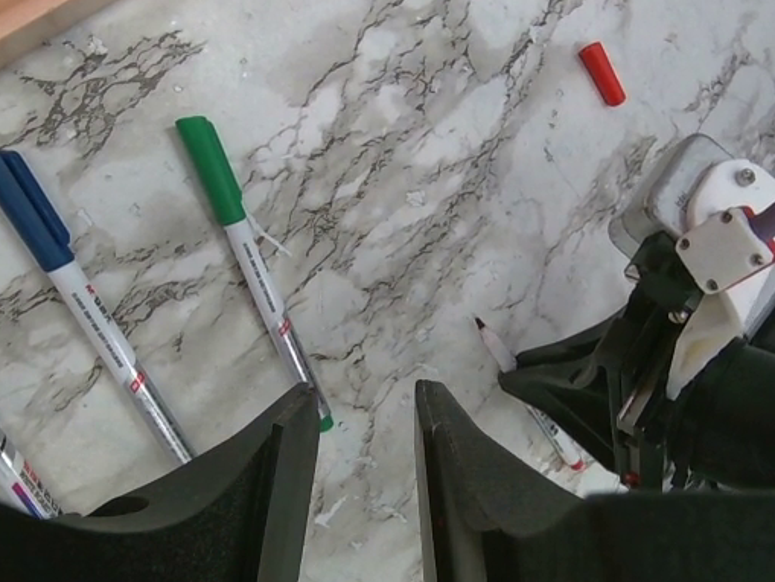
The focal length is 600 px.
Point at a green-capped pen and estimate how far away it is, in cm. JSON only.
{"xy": [200, 137], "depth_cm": 22.0}
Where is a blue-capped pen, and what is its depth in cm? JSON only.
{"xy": [3, 171], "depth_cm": 18.6}
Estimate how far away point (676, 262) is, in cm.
18.1
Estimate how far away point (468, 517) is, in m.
0.07
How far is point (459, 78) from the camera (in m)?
0.30
